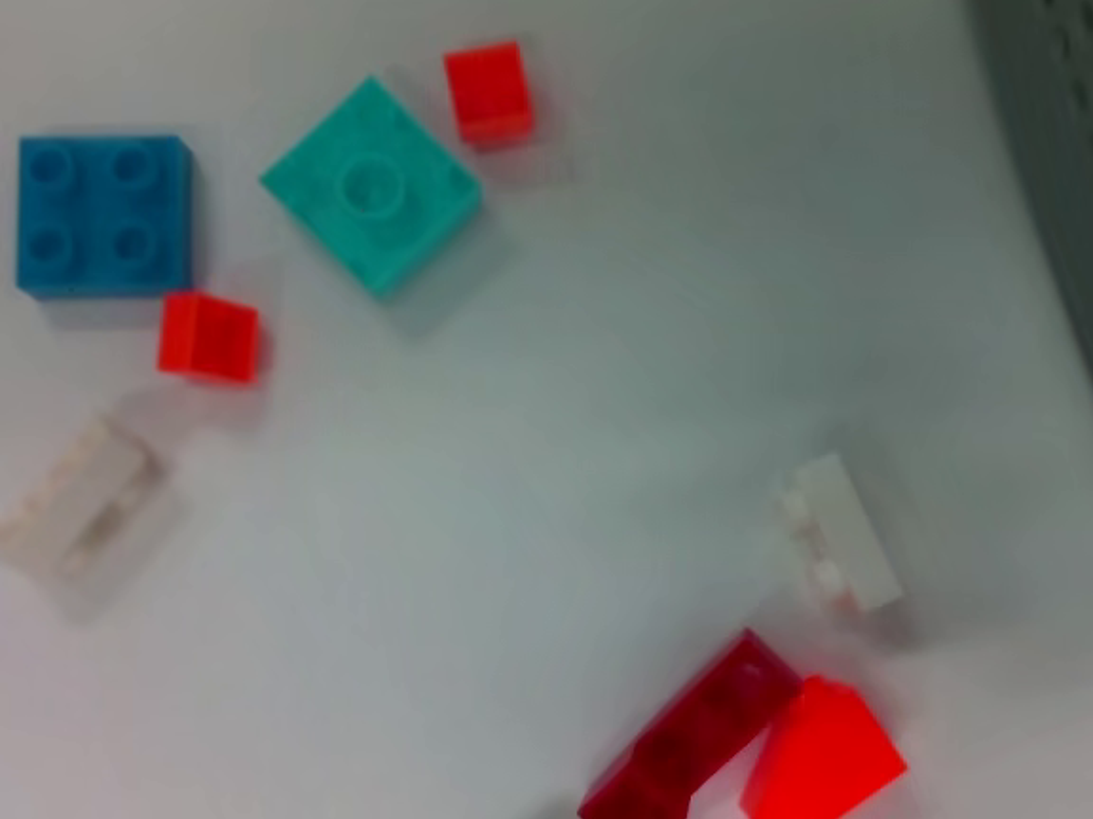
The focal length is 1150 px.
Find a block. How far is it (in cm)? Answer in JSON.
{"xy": [103, 217], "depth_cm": 23.2}
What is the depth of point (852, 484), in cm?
24.2
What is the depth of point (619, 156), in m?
0.25
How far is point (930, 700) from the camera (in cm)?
23.8
